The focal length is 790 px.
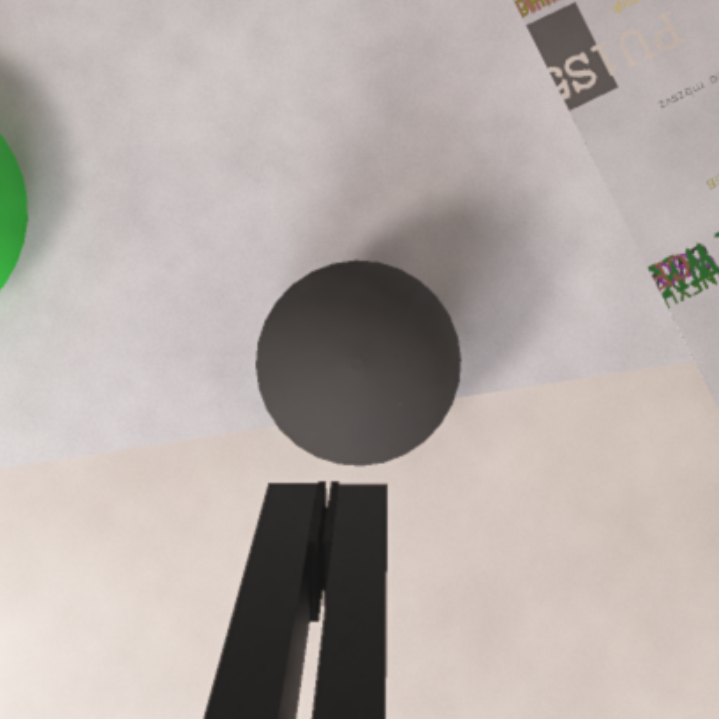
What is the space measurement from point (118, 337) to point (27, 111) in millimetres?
91

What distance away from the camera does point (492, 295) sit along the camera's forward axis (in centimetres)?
29.2

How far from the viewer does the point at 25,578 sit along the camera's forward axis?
29.8 centimetres

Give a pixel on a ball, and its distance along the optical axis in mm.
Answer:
(358, 363), 227 mm

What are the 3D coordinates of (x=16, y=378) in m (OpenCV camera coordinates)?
(-0.125, 0.006, 0.296)

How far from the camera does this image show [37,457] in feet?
0.973

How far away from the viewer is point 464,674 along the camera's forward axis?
0.295 m

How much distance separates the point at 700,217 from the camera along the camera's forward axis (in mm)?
290

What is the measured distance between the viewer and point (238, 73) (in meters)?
0.293

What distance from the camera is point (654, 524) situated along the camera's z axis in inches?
11.54

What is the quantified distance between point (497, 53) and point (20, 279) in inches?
7.75

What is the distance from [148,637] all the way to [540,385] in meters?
0.170

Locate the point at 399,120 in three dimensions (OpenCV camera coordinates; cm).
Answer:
(1.5, -9.0, 29.2)

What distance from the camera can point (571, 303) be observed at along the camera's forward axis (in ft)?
0.957
